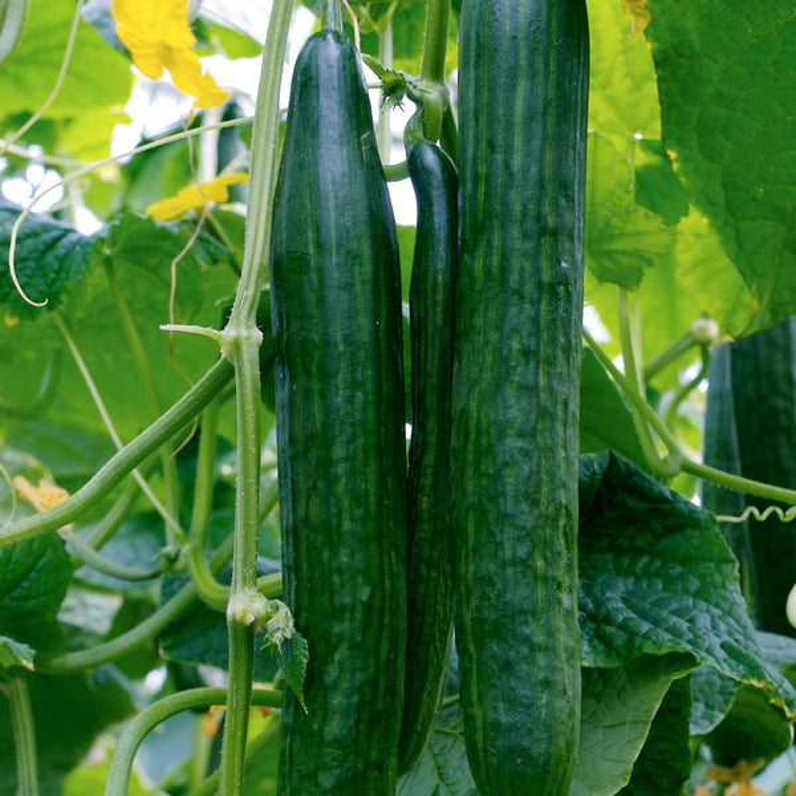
How far into the scene is the green stem at (147, 389), counting from the camera? (in metres) Number only. 0.89
How long is the dark green cucumber at (340, 429), measured along its longest visible side? (in metres) Number only. 0.28
So how far away from us is the broad leaf at (618, 220) in this picture? (in metres) Number only. 0.85
The yellow flower at (195, 197), length end to end? (in metres) Number only. 0.05
What's your best estimate of how long the long green cucumber at (430, 445) is? (in metres) Number only. 0.23
What would the green stem at (147, 389) measure tip to tip? (in metres) Number only. 0.16
From this photo, how wide is the dark green cucumber at (340, 429)? (in metres) Number only. 0.04
